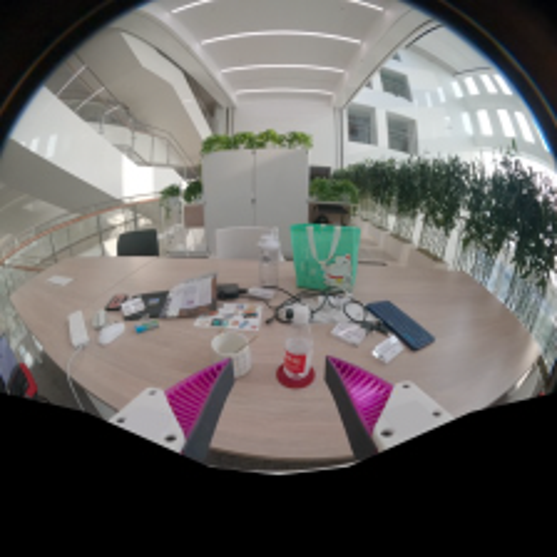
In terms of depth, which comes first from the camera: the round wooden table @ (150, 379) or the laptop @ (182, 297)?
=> the round wooden table
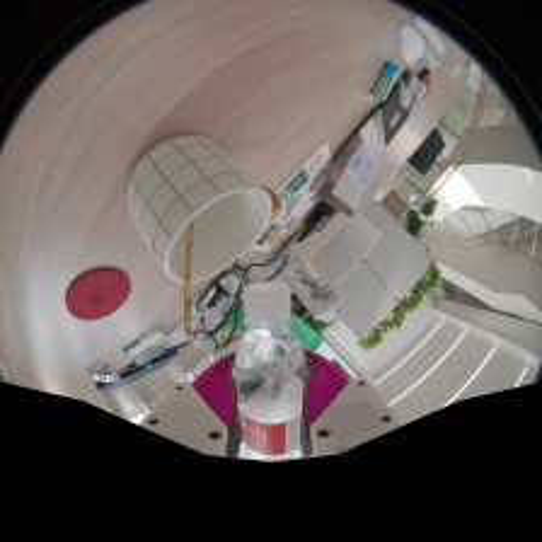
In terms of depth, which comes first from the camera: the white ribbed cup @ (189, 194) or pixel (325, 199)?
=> the white ribbed cup @ (189, 194)
